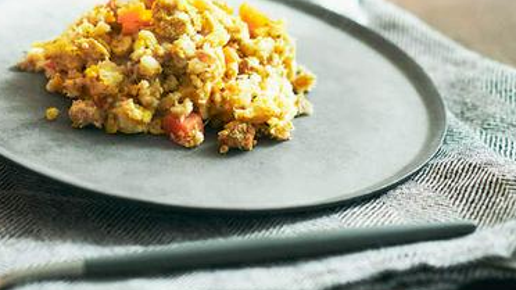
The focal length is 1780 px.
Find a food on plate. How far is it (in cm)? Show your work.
Position in the image: (176, 70)
Endpoints: (27, 53), (312, 83)
Apparent span = sqrt((312 - 27)**2 + (83 - 53)**2) = 287 px
True span ~ 10.6 cm
Distance = focal length * true span / apparent span = 1780 * 10.6 / 287 = 65.7 cm
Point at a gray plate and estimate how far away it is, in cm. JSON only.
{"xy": [160, 171], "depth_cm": 62.2}
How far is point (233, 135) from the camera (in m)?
0.64
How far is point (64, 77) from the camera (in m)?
0.66
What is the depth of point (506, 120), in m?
0.71
